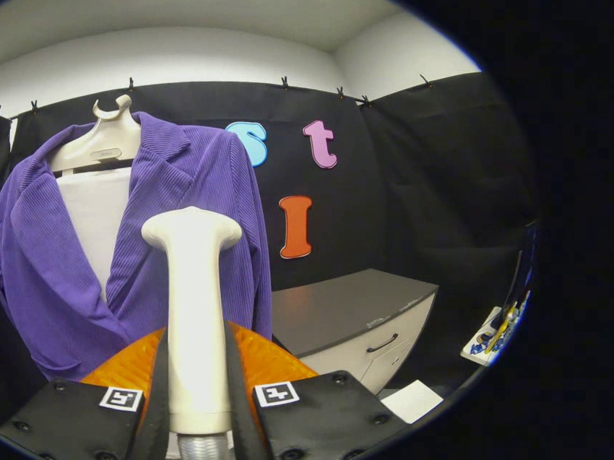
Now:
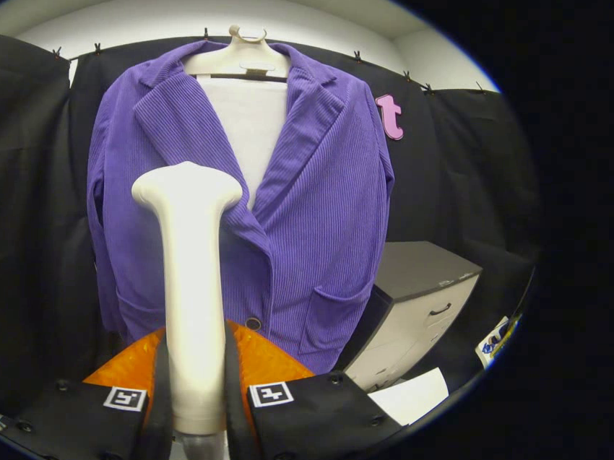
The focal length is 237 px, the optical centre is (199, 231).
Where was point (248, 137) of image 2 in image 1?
[95, 235]
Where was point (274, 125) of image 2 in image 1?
[116, 220]
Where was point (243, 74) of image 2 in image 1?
[98, 163]
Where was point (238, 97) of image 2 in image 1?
[88, 194]
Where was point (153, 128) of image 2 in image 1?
[21, 235]
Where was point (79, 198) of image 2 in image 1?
hidden
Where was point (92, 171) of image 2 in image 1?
out of view
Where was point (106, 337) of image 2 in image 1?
hidden
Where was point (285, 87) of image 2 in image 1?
[129, 173]
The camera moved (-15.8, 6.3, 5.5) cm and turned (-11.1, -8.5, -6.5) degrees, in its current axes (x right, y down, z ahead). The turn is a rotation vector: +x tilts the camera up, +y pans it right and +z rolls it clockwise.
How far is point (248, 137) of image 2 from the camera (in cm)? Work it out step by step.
Match in image 1: (95, 235)
Lens distortion: too large to triangulate
Depth by eye ≈ 27.1 cm
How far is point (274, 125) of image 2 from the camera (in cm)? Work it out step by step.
Match in image 1: (116, 220)
Lens distortion: too large to triangulate
Depth by eye ≈ 26.4 cm
